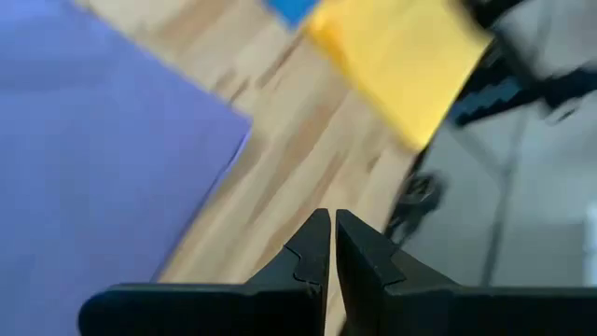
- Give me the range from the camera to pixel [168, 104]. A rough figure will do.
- 0.3m
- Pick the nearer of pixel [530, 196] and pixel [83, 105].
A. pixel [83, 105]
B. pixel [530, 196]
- A. pixel [83, 105]
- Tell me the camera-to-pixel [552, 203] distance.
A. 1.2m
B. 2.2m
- B. 2.2m
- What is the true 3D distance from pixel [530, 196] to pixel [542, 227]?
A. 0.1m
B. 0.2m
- B. 0.2m
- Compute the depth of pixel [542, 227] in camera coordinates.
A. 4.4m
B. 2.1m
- B. 2.1m
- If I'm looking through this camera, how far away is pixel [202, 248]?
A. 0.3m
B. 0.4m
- A. 0.3m
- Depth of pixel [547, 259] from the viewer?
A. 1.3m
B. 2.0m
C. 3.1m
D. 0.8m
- B. 2.0m
